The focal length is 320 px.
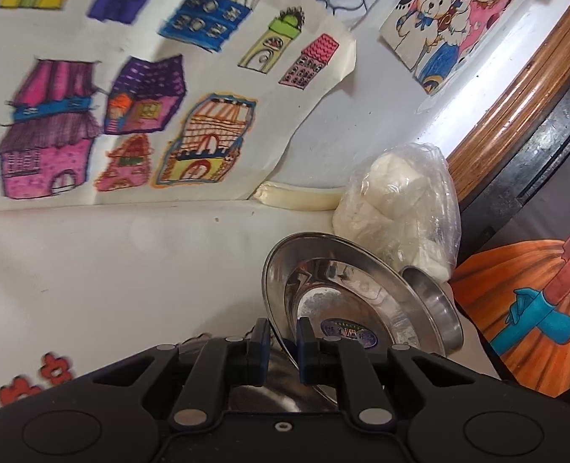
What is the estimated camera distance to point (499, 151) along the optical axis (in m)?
0.470

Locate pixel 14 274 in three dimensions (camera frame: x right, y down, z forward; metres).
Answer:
(-0.176, 0.024, 0.149)

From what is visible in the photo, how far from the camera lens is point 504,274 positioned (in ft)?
2.251

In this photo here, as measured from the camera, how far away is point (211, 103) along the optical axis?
238mm

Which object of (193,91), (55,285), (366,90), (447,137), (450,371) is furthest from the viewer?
(447,137)

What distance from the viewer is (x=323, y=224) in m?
0.417

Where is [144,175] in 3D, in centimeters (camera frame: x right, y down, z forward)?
(-12.0, -4.9, 25.0)

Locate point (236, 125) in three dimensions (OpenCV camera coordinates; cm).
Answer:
(-4.4, -9.8, 27.7)

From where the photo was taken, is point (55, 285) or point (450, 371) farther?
point (55, 285)

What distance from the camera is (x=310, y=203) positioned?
41.2 centimetres

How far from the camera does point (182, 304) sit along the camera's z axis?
22.2 centimetres

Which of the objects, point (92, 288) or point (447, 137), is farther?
point (447, 137)

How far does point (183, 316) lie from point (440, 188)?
34.3cm

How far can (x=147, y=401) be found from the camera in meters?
0.063

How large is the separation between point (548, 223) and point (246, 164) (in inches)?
29.72

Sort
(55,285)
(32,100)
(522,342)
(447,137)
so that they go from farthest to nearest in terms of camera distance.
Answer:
1. (522,342)
2. (447,137)
3. (55,285)
4. (32,100)

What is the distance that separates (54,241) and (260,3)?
225 millimetres

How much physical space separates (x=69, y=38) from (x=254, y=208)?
0.258m

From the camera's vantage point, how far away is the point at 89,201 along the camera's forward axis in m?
0.226

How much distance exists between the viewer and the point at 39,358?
131 millimetres

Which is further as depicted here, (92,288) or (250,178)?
(250,178)

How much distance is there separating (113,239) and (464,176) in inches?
22.33

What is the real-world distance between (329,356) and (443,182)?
1.170 ft
